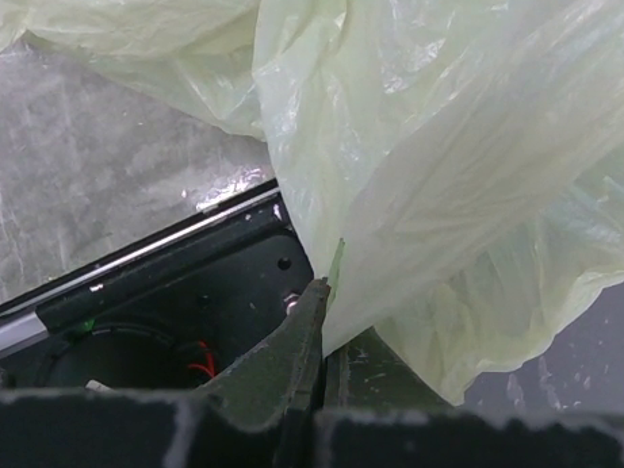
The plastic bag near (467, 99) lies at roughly 9 centimeters from the camera.
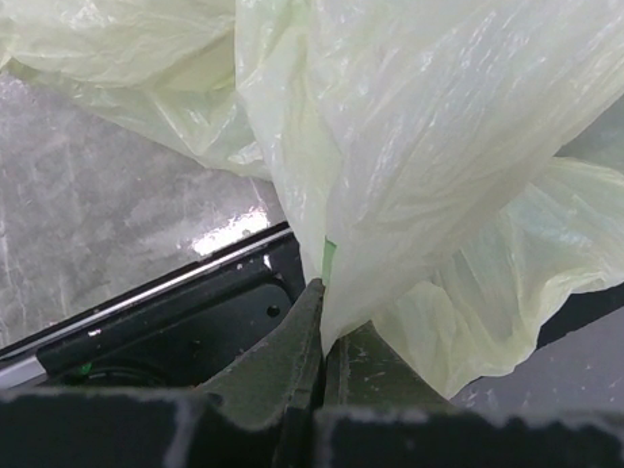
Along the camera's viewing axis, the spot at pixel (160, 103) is 24 centimeters out.
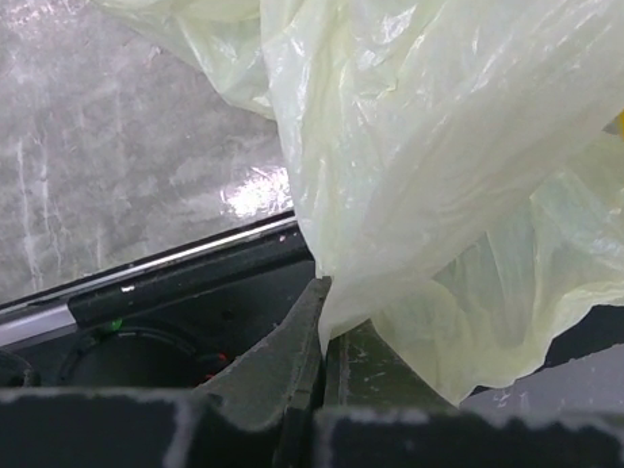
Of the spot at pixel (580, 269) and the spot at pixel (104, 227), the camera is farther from the spot at pixel (104, 227).
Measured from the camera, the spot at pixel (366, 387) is 8 centimeters away.
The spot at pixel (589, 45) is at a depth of 8 centimeters.
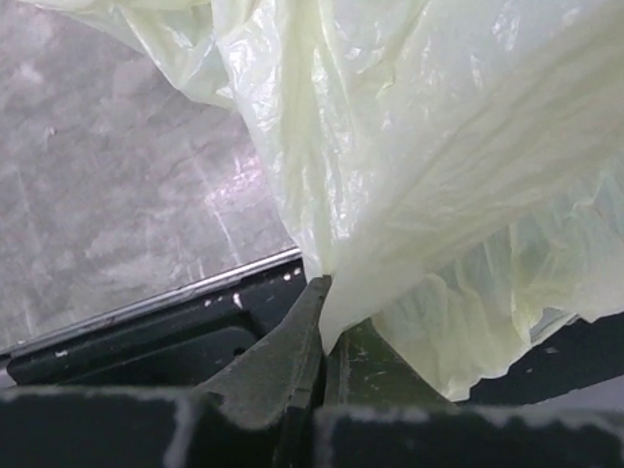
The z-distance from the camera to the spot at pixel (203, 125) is 23 centimeters.
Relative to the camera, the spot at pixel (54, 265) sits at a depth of 26 centimeters.
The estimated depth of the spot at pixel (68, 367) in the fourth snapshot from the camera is 28 centimeters.
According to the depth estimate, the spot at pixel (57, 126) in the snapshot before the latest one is 25 centimeters from the camera.
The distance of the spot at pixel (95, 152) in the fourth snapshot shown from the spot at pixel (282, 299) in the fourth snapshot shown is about 10 centimeters.
